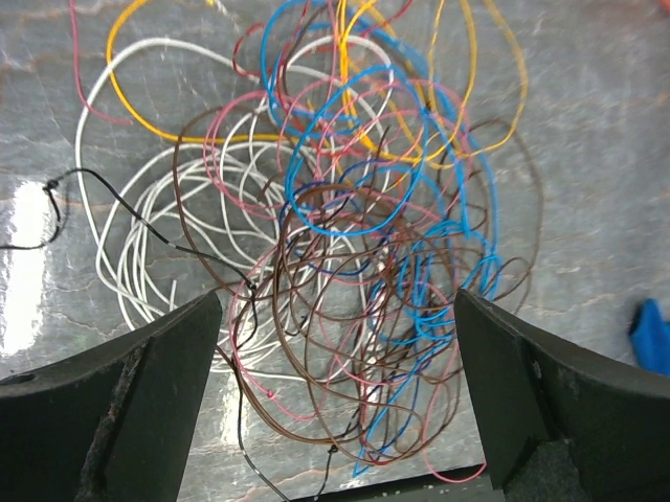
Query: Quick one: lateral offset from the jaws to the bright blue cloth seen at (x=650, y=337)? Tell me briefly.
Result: About 33.2 centimeters right, I think.
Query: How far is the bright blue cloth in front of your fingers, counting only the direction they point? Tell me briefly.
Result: The bright blue cloth: 12.4 centimeters.
